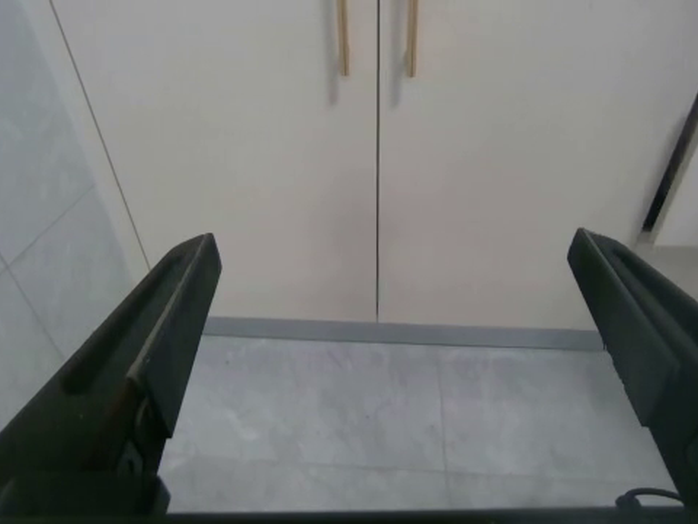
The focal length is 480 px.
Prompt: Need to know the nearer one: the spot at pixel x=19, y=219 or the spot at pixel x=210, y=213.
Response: The spot at pixel x=19, y=219.

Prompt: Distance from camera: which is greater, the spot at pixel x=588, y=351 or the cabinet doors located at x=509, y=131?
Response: The spot at pixel x=588, y=351.

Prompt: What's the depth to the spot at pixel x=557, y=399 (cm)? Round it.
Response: Roughly 89 cm.

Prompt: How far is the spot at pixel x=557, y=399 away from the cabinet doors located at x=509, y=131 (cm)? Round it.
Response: Roughly 53 cm.

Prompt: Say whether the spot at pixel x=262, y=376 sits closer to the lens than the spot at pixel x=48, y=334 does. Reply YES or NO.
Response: NO.

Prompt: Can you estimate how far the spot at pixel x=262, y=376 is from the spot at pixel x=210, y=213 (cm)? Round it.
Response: Roughly 36 cm.

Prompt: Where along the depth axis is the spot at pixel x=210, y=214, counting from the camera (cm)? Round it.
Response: Roughly 78 cm.

